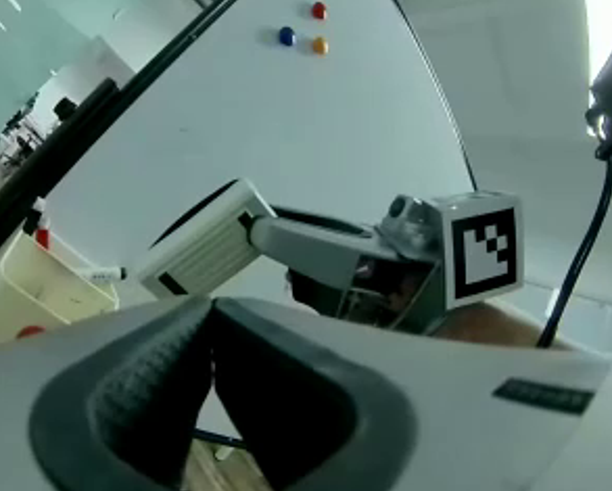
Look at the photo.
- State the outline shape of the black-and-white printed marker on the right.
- Roughly square
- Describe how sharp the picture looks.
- Soft and slightly blurry
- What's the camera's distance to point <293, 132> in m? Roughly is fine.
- 0.44 meters.
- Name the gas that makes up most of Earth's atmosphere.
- Nitrogen makes up most of Earth's atmosphere.
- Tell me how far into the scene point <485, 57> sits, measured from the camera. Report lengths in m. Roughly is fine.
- 2.40 meters.
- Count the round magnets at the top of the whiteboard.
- There are three round magnets.
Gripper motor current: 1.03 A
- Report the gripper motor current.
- 1.03 A
